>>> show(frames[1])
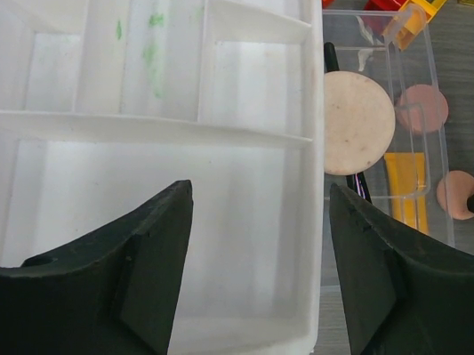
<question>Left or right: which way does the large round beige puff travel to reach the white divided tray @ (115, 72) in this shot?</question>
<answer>left</answer>
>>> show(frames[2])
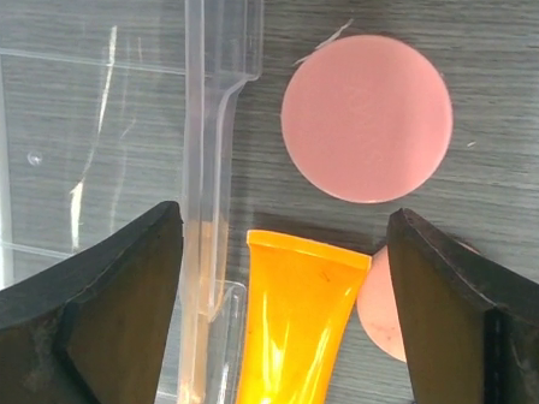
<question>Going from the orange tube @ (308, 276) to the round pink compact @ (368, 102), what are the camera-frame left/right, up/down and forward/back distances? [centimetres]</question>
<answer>1.8 to the right, 6.1 up, 2.6 back</answer>
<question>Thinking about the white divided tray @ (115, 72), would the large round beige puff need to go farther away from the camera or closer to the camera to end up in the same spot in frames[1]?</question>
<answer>closer</answer>
